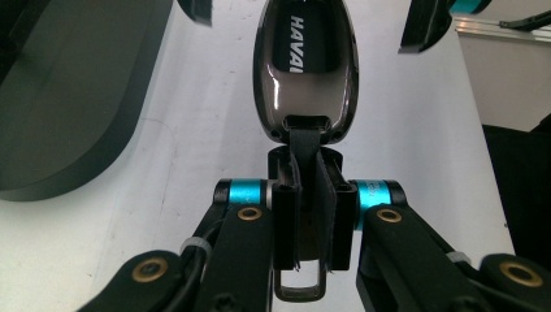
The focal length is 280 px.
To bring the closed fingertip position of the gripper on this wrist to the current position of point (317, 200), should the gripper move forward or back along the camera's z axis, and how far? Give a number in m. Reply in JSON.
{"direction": "back", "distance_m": 0.021}

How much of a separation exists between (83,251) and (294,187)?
0.629 feet

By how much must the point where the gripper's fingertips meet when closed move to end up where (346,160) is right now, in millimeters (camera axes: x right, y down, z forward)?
(47, -2, 114)

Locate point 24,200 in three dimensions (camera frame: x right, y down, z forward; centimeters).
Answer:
(-18.3, 3.4, 20.4)

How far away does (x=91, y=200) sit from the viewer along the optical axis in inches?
8.35

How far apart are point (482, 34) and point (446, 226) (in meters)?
1.32

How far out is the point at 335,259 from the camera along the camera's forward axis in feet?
0.27

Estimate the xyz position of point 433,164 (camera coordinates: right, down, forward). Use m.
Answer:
(0.129, 0.008, 0.226)

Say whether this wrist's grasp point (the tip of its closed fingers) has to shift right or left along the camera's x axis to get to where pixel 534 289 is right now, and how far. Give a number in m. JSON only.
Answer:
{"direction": "right", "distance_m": 0.035}

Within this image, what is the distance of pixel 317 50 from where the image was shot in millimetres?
112

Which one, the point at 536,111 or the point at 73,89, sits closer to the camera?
the point at 73,89

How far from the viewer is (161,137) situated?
0.23 metres

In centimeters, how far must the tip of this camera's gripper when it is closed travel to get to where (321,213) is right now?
2.8

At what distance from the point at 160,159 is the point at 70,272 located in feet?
0.32

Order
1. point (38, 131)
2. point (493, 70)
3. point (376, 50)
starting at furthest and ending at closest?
1. point (493, 70)
2. point (376, 50)
3. point (38, 131)

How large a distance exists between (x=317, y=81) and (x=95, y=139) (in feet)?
0.57

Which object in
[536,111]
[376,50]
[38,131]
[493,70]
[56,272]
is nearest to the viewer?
[56,272]

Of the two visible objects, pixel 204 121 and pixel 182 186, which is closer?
pixel 182 186

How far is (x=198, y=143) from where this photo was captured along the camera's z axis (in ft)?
0.76

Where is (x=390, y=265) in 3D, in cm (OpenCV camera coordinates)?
(2.3, 2.2, 5.7)

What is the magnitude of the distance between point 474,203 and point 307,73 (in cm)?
18.8

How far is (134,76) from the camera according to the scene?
0.756 feet

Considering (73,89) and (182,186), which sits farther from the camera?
(73,89)

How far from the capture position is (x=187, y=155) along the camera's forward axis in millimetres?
228

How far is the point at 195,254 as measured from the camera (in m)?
0.06

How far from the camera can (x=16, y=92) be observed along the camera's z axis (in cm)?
24.8

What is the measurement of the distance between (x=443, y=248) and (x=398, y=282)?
0.057 feet
